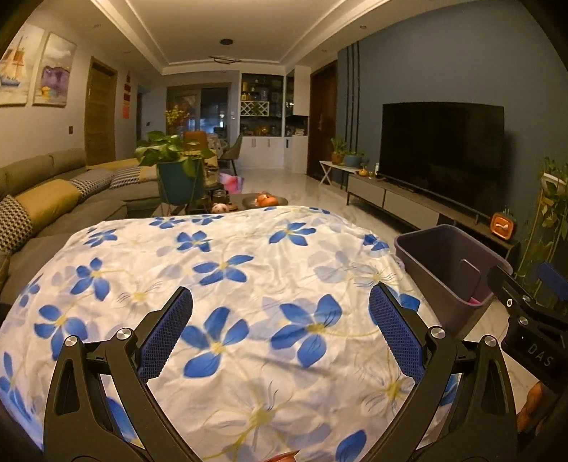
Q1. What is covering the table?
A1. a floral tablecloth

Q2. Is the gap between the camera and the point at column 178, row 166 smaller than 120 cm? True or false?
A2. true

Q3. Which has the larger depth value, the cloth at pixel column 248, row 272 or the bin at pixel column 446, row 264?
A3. bin

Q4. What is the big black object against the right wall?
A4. a television

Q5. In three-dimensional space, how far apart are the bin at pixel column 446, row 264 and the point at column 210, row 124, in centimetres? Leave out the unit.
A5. 521.1

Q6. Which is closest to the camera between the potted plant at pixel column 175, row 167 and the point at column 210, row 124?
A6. potted plant at pixel column 175, row 167

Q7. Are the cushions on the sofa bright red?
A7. No, the sofa cushions are mustard yellow and black-and-white patterned.

